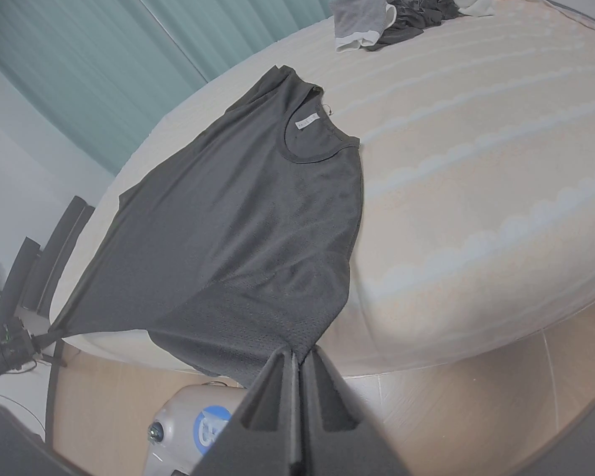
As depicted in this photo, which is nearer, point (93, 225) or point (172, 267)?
point (172, 267)

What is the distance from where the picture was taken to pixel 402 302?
0.424 ft

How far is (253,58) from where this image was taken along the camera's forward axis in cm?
89.5

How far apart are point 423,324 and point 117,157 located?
9.379 ft

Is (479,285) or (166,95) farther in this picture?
(166,95)

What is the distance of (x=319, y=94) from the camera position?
0.297m

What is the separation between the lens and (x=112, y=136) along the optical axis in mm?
1639

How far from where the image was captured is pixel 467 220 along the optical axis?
12.4 centimetres

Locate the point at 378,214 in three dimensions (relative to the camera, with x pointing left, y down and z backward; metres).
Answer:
(-0.061, -0.017, -0.159)

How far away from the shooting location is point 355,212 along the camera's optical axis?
0.539 feet

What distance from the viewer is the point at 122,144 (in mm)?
1748

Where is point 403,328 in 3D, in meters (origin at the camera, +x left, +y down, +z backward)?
(-0.071, 0.060, -0.132)

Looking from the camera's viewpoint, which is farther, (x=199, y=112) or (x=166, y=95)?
(x=166, y=95)

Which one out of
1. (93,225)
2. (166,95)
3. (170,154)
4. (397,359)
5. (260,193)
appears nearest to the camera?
(397,359)

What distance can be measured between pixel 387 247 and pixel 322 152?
0.429 ft

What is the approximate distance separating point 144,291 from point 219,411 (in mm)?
235

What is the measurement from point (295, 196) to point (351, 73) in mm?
276

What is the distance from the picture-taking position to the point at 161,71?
4.116 ft

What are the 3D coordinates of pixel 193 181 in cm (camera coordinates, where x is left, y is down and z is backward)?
(17.3, -9.4, -33.4)

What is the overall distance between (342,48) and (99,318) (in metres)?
0.725

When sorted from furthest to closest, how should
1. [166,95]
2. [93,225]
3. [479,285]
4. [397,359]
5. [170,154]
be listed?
1. [166,95]
2. [93,225]
3. [170,154]
4. [397,359]
5. [479,285]

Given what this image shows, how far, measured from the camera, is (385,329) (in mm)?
135

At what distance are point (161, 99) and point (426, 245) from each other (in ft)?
7.047
